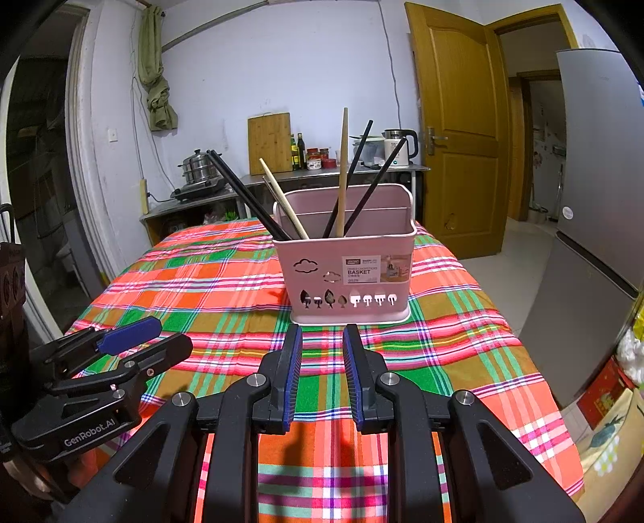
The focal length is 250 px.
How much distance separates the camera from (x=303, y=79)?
4.498 feet

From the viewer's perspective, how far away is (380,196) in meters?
0.293

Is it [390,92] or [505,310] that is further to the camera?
[390,92]

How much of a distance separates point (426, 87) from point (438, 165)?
52.2cm

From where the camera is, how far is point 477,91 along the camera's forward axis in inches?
42.99

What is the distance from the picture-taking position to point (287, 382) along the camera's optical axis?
79mm

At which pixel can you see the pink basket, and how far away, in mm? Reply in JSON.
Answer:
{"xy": [348, 273], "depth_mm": 252}

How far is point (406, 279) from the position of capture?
0.819ft

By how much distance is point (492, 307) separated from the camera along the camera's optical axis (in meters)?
0.264

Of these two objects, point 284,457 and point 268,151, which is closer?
point 284,457

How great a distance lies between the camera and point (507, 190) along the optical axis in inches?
57.79

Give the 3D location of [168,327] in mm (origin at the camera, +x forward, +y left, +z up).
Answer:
(307, 219, -83)

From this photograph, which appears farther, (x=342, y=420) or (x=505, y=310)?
(x=505, y=310)

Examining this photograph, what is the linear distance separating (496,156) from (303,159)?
1.438 meters

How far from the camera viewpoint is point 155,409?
0.189 meters

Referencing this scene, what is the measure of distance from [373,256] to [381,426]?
0.618 feet

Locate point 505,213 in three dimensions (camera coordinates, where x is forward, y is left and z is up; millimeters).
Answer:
(1563, -1516, 459)

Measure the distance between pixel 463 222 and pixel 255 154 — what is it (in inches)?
61.89
